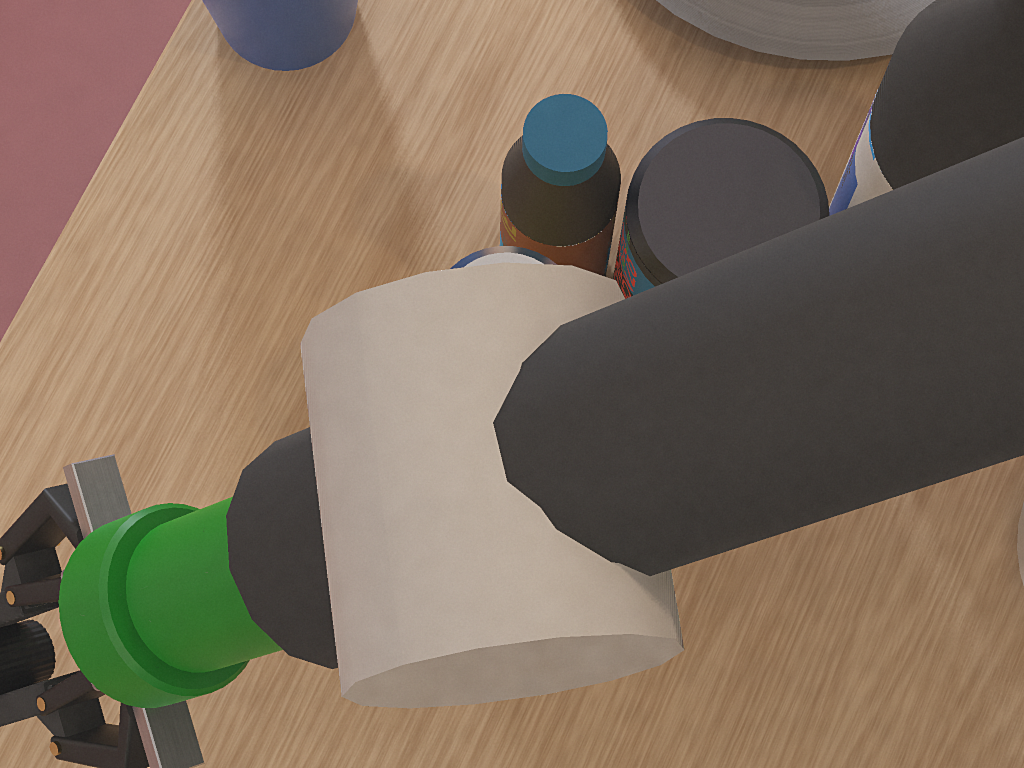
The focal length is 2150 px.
The camera is separated from the bottle near <562, 185> by 764 millimetres.
Along the camera's viewing axis, the spot at <182, 399> is 866 millimetres out.
Comparing the spot at <701, 166> and the spot at <785, 485>, the smaller distance from the camera belongs to the spot at <785, 485>.
